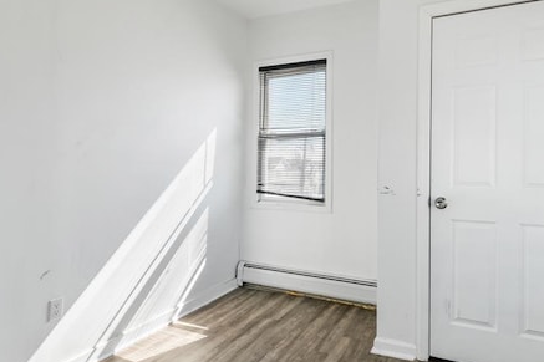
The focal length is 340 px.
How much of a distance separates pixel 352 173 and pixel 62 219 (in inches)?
83.8

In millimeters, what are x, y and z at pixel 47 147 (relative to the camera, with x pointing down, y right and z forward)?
(-200, -1232, 2074)

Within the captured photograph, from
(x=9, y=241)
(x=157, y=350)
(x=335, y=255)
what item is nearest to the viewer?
(x=9, y=241)

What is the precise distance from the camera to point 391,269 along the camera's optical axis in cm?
222

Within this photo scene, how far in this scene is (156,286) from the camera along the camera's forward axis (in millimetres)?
2747

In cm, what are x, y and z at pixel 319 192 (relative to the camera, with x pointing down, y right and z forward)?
(10, 47, 321)

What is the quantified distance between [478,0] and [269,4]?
1.89m

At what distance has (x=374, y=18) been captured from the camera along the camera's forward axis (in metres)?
2.80

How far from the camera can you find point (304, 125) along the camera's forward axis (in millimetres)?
3259

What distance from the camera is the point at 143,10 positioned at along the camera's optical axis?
251 centimetres

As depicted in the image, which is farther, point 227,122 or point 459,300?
point 227,122

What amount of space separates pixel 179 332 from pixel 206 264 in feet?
2.03

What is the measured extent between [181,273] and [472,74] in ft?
8.61

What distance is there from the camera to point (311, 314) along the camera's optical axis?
289cm

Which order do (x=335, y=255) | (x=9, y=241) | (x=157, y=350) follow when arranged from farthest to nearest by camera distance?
1. (x=335, y=255)
2. (x=157, y=350)
3. (x=9, y=241)

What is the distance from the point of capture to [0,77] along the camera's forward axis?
186 cm

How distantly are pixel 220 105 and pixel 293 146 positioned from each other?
79 cm

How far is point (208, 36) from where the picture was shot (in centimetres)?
305

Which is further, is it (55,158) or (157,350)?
(157,350)

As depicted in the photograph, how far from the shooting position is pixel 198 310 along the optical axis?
3.13 metres

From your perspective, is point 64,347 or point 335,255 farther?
point 335,255

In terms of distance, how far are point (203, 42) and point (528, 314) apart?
310 centimetres

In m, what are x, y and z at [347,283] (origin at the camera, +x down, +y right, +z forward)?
(0.91, 0.70, 3.04)
